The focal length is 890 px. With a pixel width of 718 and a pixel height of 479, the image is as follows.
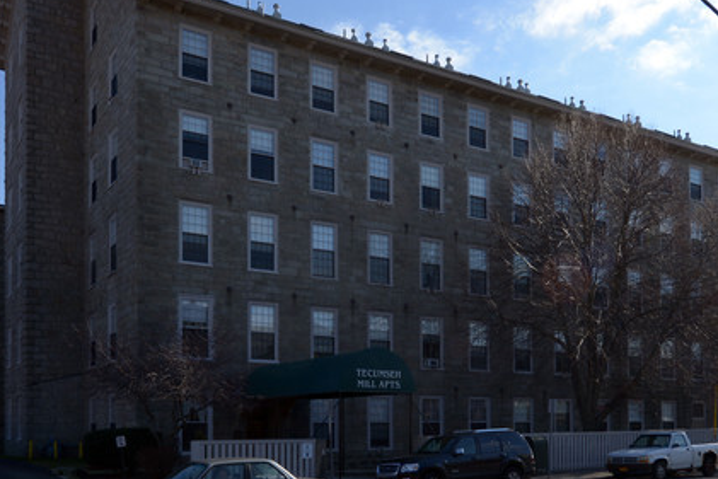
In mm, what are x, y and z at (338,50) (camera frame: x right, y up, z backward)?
(-734, 7048, -33903)

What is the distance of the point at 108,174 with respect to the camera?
32769 mm

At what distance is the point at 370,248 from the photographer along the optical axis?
3413cm

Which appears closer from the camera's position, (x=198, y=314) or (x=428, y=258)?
(x=198, y=314)

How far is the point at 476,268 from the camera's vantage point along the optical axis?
3701cm

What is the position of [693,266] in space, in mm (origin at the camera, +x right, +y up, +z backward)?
(12024, -962, -31303)

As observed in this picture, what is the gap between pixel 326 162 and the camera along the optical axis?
33.4m

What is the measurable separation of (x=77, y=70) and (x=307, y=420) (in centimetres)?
1780

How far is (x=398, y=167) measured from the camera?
3527 centimetres

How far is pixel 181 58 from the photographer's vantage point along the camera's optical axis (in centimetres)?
3085

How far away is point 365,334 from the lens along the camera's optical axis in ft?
109

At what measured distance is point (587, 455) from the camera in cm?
3153

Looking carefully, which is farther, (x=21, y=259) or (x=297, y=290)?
(x=21, y=259)

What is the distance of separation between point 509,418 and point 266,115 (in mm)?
15968

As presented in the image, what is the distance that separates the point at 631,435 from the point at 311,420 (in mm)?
12419

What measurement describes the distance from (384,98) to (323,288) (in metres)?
8.23

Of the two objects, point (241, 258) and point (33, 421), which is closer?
point (241, 258)

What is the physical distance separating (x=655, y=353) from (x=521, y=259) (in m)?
6.50

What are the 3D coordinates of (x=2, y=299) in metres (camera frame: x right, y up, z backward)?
(-18.88, -3.22, -48.84)

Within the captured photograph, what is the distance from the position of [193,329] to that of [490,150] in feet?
51.0

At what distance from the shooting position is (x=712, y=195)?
4548 centimetres
